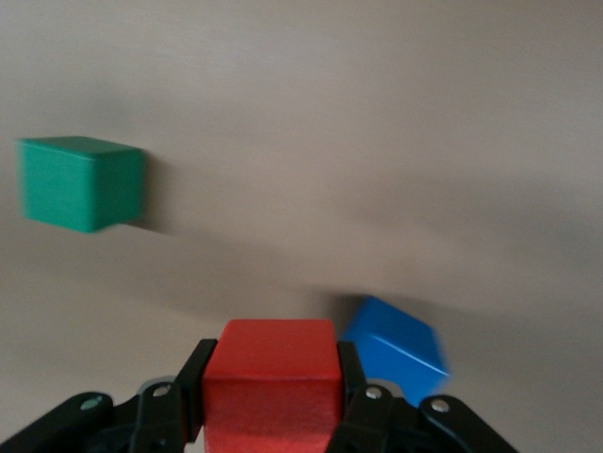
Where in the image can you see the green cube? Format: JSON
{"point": [80, 182]}
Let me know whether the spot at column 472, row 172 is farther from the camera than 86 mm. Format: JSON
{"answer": true}
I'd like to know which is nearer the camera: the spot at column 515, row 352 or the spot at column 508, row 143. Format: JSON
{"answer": "spot at column 508, row 143"}
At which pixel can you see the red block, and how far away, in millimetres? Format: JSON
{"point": [270, 387], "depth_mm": 125}
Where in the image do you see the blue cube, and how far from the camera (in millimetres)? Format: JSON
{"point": [395, 350], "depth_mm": 201}
